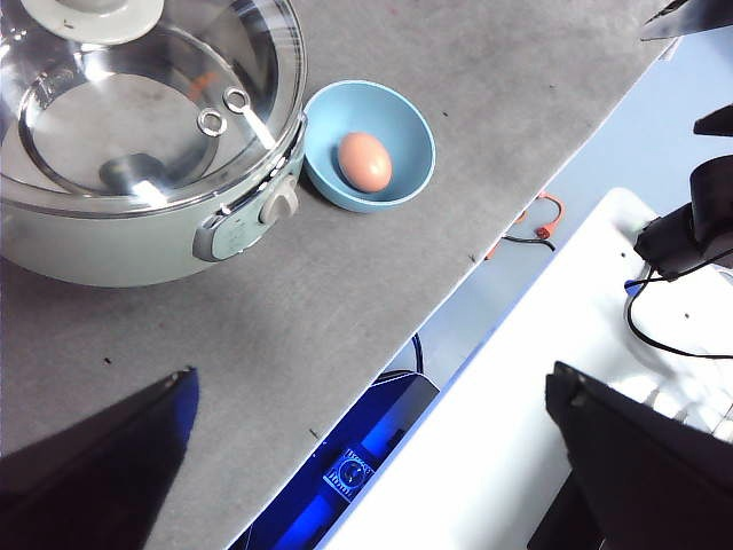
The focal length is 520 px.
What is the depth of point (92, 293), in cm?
39.1
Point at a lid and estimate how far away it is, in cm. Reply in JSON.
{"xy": [151, 123], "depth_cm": 36.3}
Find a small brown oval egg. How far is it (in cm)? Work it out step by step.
Pixel: (364, 160)
Edges: (364, 133), (364, 191)
Apparent size = 191 - 133 = 58 px
True size ~ 5.4 cm
Distance = focal length * true size / apparent size = 520 * 5.4 / 58 = 48.4 cm
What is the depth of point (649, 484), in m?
0.094
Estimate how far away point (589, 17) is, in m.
0.669
